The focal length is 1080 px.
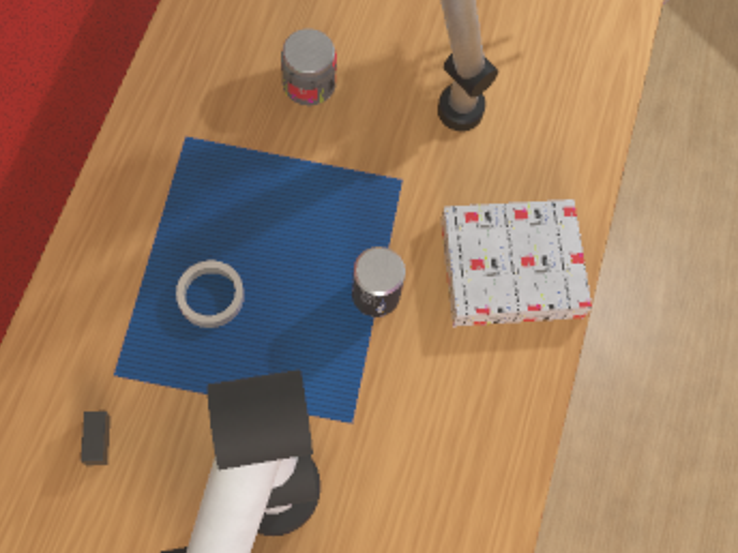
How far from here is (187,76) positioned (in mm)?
1754

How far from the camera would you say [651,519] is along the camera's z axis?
7.555 feet

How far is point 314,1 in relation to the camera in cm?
181.4

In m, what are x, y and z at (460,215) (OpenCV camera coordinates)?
(0.139, -0.094, 1.633)

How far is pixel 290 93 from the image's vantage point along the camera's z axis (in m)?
1.721

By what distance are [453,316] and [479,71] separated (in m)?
0.368

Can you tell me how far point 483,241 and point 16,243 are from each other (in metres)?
0.876

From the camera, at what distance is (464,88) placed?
1618 millimetres

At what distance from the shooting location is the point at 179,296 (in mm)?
1600

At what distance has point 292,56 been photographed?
1.654m

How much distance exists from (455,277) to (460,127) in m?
0.273

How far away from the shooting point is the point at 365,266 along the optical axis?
1.537 meters

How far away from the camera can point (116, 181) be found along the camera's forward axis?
168.5 centimetres

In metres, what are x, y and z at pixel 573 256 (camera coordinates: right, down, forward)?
(0.310, -0.031, 1.619)

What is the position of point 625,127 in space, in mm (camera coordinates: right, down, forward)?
(424, -247, 1757)
